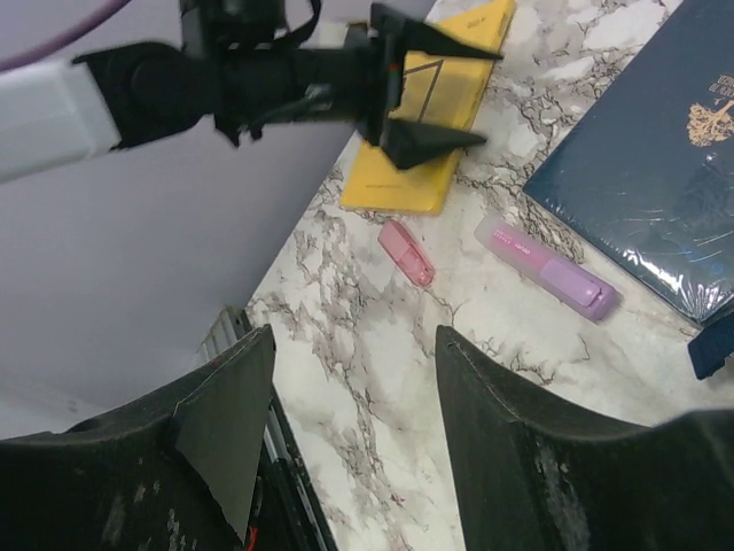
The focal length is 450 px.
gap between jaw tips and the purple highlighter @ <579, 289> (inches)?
About 7.1in.

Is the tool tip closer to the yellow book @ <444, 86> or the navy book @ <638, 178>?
The navy book.

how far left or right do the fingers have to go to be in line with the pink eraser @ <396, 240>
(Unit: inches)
1.2in to the right.

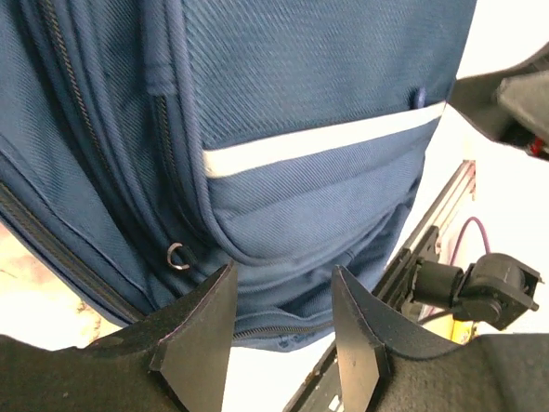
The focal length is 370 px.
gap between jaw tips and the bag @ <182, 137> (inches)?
About 2.6in.

